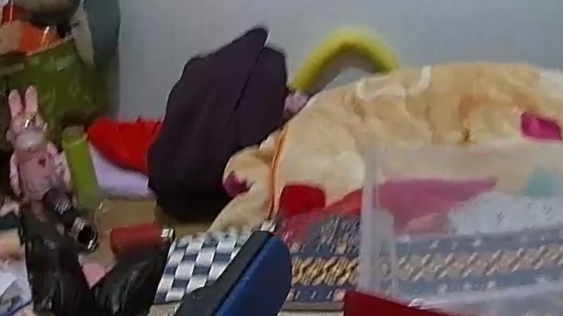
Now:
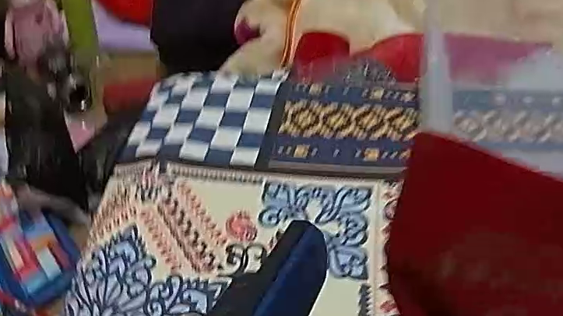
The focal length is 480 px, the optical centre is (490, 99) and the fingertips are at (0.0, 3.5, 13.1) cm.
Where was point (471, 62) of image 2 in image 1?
[424, 208]
